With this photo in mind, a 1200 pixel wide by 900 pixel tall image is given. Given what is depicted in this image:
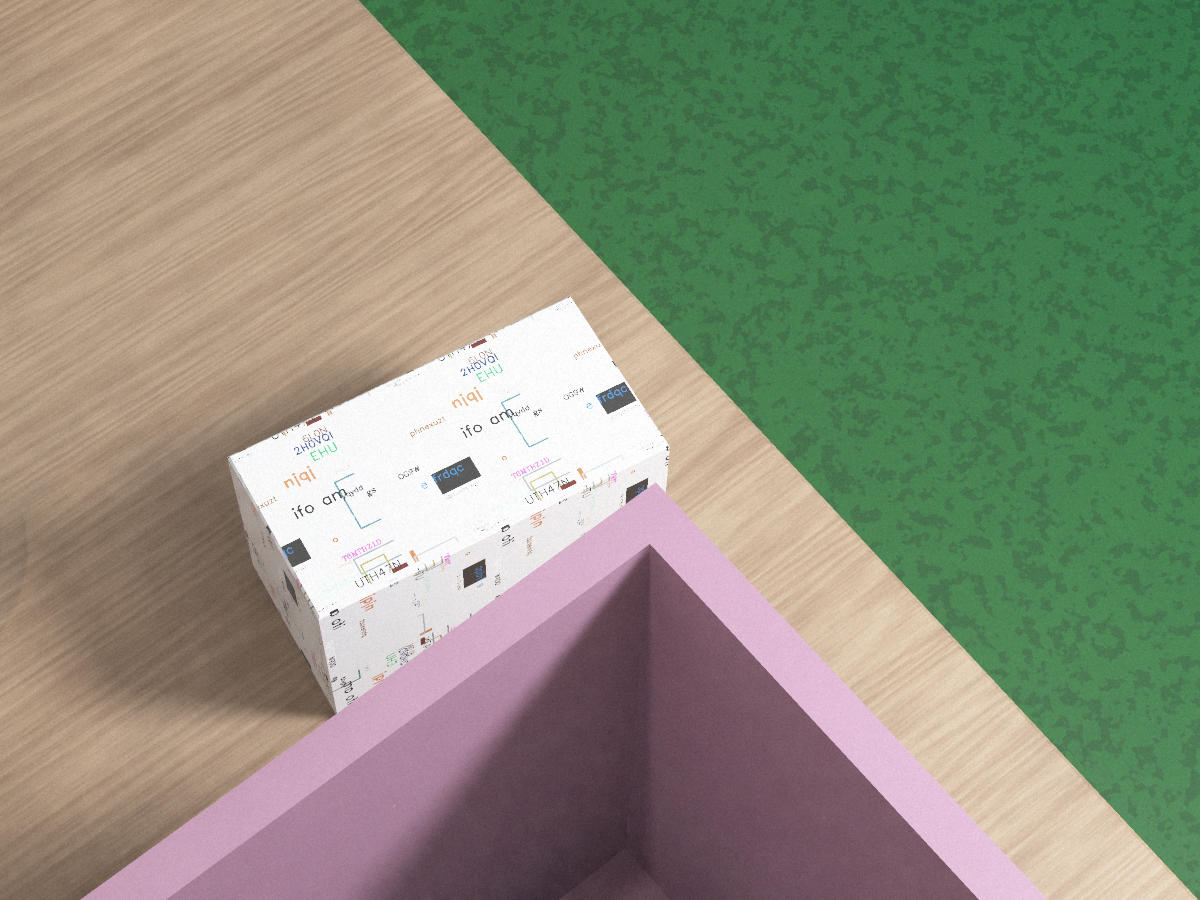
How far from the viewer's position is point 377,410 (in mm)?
766

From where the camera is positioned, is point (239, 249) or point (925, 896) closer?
point (925, 896)

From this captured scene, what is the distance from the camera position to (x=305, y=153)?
90.8cm

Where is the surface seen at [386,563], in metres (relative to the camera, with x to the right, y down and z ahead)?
(-0.065, 0.035, 0.740)

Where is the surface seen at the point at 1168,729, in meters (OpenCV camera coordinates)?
(0.360, 0.177, 1.536)

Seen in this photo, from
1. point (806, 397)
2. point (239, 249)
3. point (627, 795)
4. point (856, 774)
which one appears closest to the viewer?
point (856, 774)

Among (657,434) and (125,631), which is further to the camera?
(125,631)

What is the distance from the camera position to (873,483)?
1.62 metres

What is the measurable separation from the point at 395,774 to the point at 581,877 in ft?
0.65

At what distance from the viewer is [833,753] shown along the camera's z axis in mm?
567

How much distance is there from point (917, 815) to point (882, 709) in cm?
25.1

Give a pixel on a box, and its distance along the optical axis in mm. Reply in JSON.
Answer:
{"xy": [440, 492], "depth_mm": 752}

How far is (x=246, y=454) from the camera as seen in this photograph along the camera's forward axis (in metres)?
0.76

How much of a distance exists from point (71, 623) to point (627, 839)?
20.2cm

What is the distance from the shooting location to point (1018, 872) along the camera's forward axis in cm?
54.8

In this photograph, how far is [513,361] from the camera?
30.53 inches

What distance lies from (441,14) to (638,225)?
23.6cm

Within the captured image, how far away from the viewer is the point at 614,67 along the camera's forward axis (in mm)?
1781
